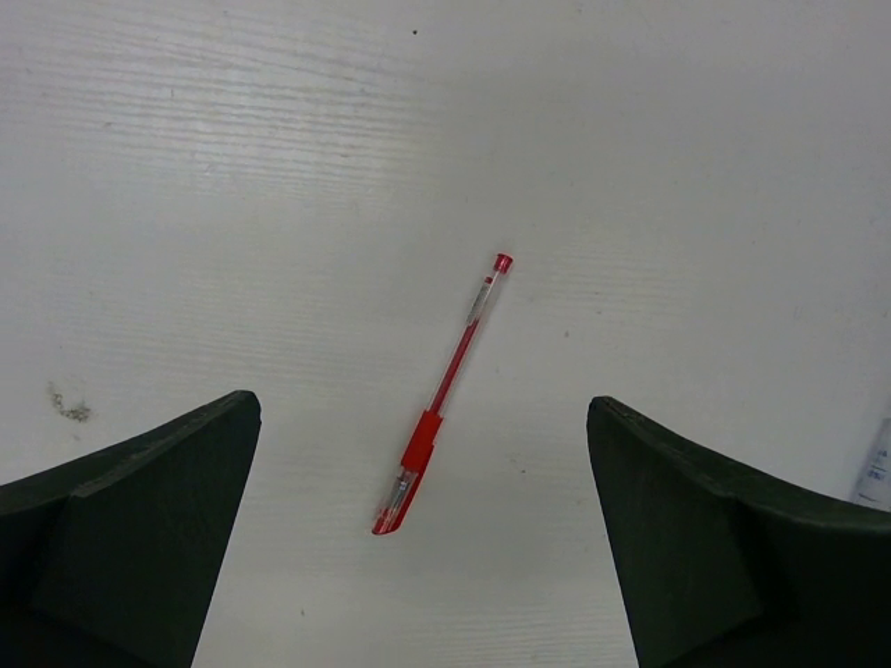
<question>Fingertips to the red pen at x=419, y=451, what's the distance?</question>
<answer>0.119m.</answer>
